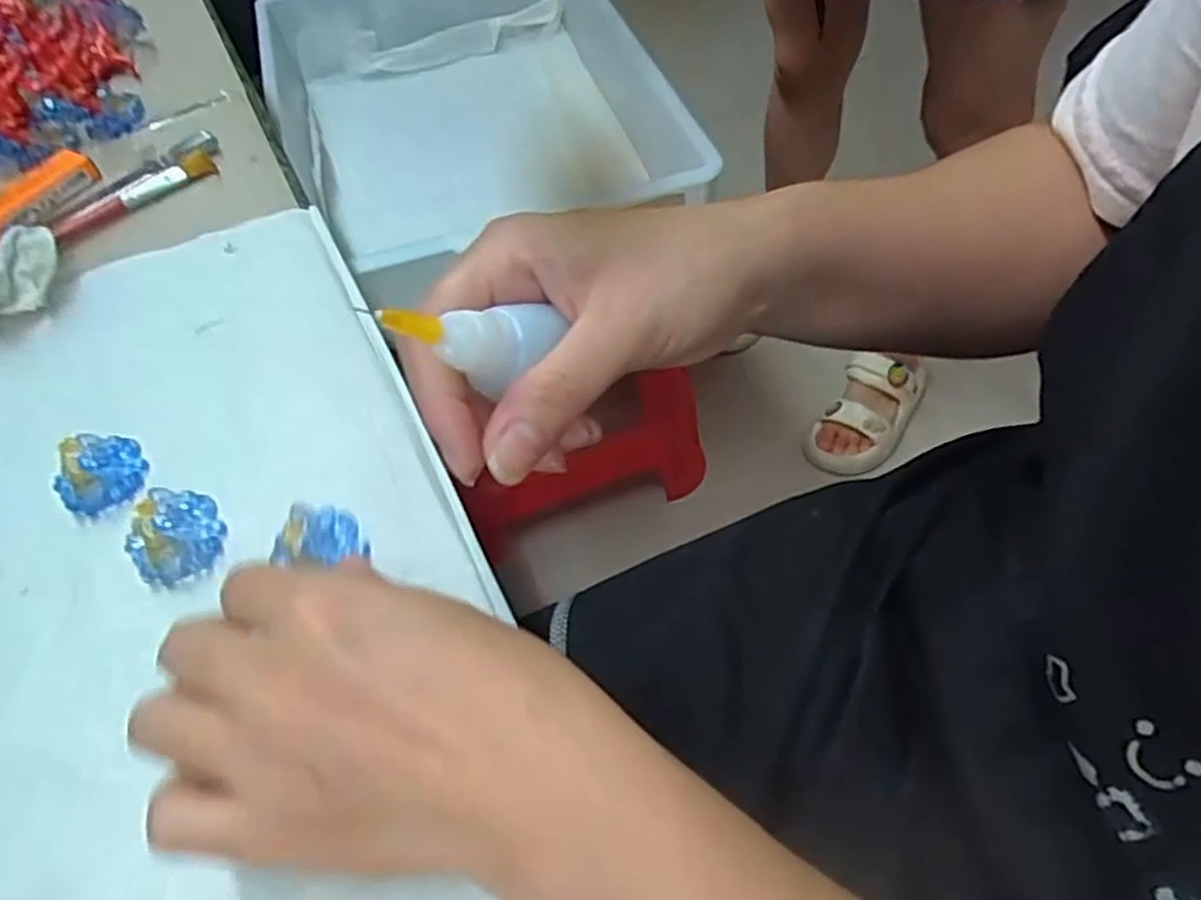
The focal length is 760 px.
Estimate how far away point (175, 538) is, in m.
0.262
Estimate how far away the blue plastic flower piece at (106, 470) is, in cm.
28.5
